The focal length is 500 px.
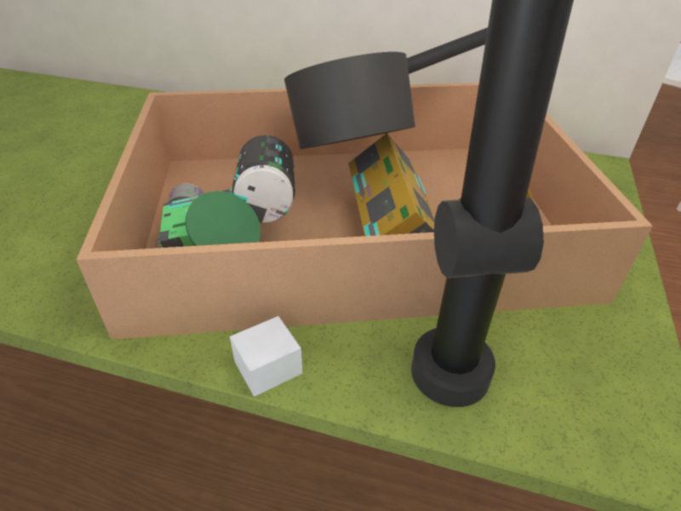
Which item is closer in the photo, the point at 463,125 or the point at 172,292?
the point at 172,292

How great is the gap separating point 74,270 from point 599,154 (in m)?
0.872

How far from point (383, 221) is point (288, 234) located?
0.518 ft

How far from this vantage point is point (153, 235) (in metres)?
0.710

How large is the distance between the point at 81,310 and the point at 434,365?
0.419 metres

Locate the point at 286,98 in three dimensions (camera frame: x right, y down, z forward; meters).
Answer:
(-0.087, -0.253, 0.812)

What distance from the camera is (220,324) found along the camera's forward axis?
575mm

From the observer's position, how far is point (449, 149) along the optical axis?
0.907m

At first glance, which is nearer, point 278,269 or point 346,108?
point 278,269

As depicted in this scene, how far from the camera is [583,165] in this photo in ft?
2.132

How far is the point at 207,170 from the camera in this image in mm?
841

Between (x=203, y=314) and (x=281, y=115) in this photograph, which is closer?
(x=203, y=314)

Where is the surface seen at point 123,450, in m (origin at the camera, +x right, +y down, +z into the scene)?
(-0.504, 0.455, 1.174)

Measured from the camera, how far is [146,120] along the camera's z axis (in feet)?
2.401

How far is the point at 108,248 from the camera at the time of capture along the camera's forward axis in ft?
1.808

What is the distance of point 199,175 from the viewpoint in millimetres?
829

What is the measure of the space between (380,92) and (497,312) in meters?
0.307

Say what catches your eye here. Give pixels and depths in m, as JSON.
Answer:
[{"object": "pot", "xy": [362, 93], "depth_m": 0.620}, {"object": "coaster", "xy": [221, 220], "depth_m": 0.567}, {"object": "block", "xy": [266, 355], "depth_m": 0.502}, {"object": "box", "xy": [390, 192], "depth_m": 0.647}]
